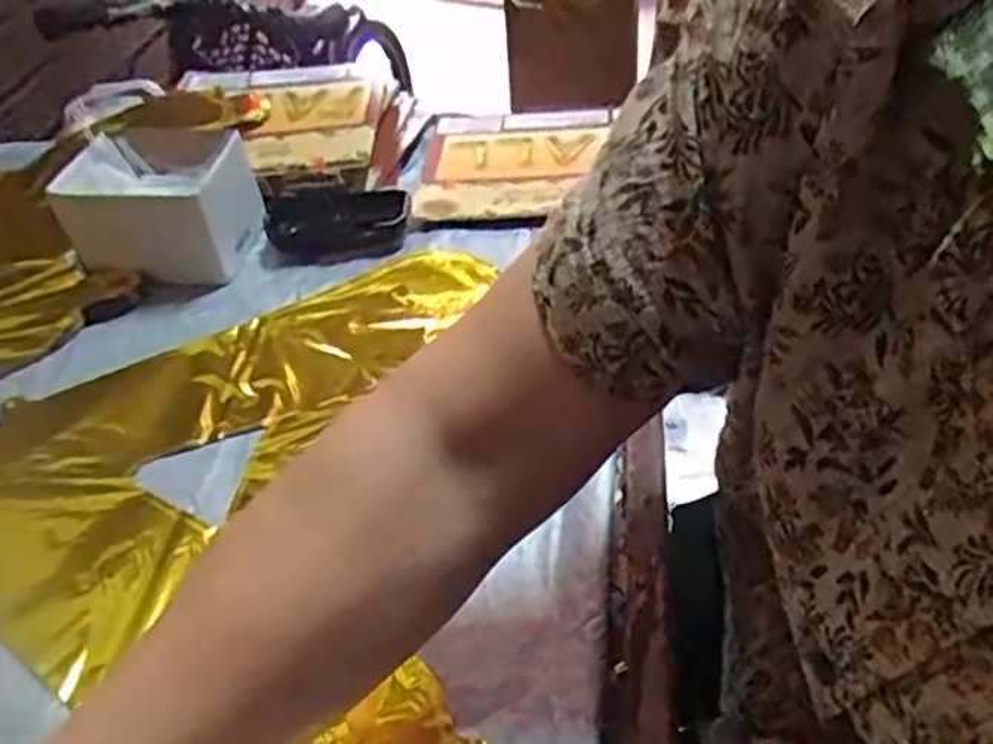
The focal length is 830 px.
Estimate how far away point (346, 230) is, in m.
0.64
